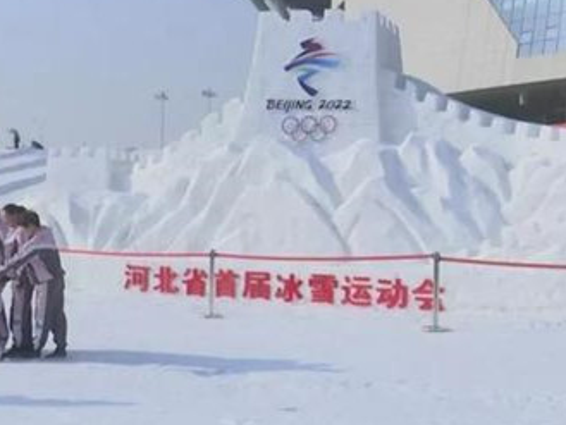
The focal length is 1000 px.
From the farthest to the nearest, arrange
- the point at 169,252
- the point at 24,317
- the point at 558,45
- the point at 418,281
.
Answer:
the point at 558,45 → the point at 169,252 → the point at 418,281 → the point at 24,317

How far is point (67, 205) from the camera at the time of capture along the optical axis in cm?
1715

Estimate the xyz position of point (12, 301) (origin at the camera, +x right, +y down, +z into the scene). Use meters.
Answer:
(-2.33, 0.77, 8.73)

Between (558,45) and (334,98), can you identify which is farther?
(558,45)

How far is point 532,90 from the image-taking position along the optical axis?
3726 cm

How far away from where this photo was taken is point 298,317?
11.9 metres

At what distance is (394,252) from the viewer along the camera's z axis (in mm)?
13634

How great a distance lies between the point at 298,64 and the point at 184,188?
2.70 meters

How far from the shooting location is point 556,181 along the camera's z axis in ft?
44.7

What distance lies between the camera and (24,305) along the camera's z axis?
858 centimetres

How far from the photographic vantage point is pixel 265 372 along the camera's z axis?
7.89m

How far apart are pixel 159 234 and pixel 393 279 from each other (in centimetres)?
453

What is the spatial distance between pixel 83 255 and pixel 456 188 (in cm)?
582

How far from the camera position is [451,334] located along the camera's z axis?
1023cm

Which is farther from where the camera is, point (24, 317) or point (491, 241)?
point (491, 241)

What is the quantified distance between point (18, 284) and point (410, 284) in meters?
5.44

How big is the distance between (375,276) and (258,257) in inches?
67.1

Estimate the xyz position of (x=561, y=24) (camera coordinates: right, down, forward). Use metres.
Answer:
(9.64, -6.49, 33.97)

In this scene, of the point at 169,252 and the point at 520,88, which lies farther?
the point at 520,88

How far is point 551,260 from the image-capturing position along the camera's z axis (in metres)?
12.3

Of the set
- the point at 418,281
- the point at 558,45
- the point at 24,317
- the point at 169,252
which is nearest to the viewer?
the point at 24,317

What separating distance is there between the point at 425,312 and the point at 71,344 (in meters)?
4.57

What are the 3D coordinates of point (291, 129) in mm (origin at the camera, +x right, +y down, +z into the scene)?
(140, -1320, 15923)
